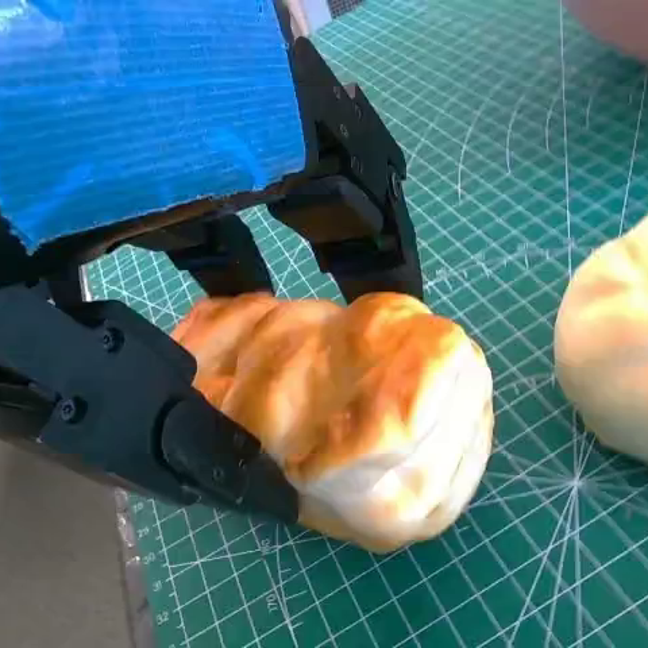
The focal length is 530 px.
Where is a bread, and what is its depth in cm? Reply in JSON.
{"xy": [366, 394], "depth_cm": 11.9}
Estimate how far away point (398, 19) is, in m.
0.35
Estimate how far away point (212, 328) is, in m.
0.15
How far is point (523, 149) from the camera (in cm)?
23.3
